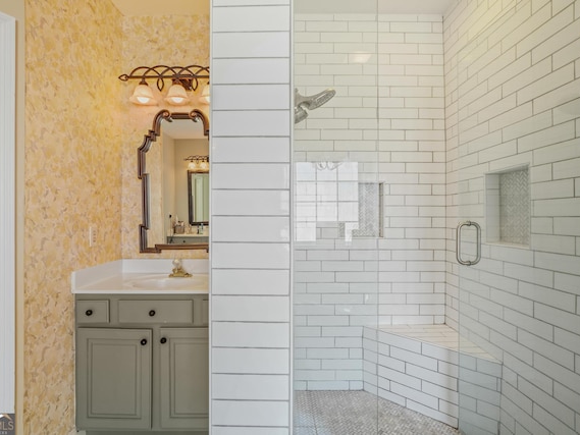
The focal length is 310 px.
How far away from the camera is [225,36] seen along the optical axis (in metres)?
1.10

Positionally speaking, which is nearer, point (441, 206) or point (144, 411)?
point (144, 411)

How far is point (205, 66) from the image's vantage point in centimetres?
217

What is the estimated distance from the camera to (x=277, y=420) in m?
1.11

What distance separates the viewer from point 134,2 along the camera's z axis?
2.05 meters

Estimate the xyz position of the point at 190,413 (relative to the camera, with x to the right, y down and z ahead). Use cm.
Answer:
(-56, 110, 172)

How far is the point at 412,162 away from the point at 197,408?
7.13 feet

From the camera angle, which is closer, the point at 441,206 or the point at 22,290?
the point at 22,290

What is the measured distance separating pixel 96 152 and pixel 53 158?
36 centimetres

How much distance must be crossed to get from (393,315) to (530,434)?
95cm

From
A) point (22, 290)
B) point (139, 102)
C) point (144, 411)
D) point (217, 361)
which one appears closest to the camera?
point (217, 361)

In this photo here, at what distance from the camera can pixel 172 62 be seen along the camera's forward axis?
2196mm

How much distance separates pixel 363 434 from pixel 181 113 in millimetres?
2159

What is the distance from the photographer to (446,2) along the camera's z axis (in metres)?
2.28

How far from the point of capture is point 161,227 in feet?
7.23

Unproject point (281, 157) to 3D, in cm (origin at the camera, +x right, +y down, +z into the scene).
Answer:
(-3, -21, 111)

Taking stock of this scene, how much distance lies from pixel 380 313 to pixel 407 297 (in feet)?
0.76

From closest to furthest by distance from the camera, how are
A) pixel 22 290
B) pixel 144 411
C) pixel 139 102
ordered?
pixel 22 290
pixel 144 411
pixel 139 102

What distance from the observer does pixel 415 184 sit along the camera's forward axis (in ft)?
7.86

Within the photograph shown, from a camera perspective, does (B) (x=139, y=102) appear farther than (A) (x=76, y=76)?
Yes

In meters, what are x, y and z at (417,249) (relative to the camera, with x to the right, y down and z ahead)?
(0.95, 0.24, 2.39)

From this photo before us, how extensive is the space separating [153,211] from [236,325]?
141cm

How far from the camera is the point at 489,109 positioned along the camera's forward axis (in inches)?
73.0
